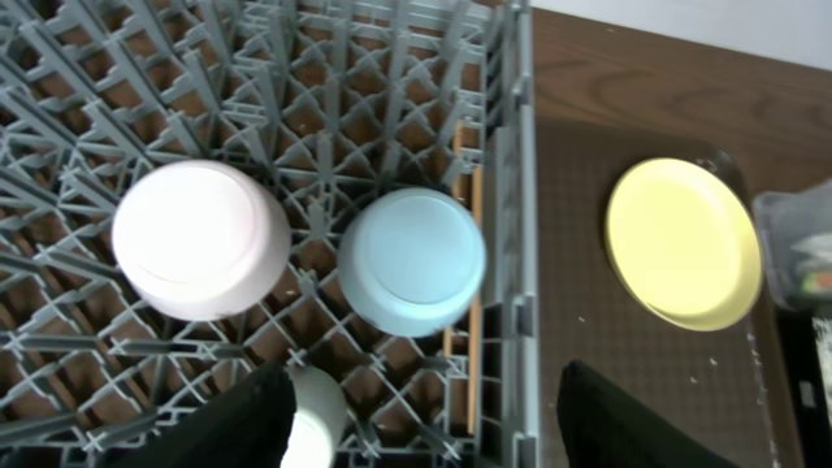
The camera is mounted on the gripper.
Straight-line range from the fingertips to the white bowl near (x=200, y=225): 9.4in.
